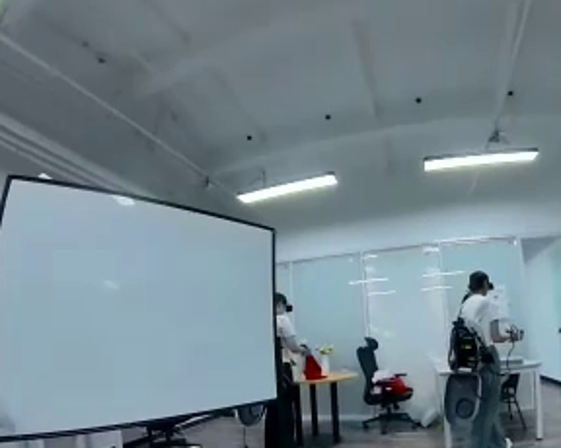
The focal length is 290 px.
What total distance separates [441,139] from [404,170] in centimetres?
80.2

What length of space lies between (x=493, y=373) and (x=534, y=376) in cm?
79.2

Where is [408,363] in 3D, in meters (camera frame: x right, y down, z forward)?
(1.572, 1.726, 3.164)

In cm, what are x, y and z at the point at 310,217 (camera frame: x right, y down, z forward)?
(45.3, -11.2, 463.4)

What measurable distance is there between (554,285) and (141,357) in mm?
4966

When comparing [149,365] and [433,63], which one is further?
[433,63]

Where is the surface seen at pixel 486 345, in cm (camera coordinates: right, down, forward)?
(150.4, 84.4, 168.3)

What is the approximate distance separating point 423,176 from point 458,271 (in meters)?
1.515

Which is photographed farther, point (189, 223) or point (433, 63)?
point (433, 63)

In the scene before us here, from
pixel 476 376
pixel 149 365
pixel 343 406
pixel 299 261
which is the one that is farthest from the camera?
pixel 299 261

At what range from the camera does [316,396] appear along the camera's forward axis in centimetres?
322.3

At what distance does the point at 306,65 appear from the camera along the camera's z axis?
3082mm

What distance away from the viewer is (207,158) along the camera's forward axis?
4.505m

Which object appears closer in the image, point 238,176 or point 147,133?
point 147,133

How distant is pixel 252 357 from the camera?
4.273 feet

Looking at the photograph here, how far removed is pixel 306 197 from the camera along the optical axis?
478.8 centimetres

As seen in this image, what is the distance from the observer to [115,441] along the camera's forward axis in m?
2.203

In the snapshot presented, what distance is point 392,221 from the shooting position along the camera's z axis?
13.232ft

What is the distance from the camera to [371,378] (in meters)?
2.977

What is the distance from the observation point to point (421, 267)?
3603 millimetres

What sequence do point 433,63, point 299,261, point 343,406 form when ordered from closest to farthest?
point 433,63 < point 343,406 < point 299,261

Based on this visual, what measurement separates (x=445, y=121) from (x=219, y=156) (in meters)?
3.032

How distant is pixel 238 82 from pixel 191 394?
3143 mm
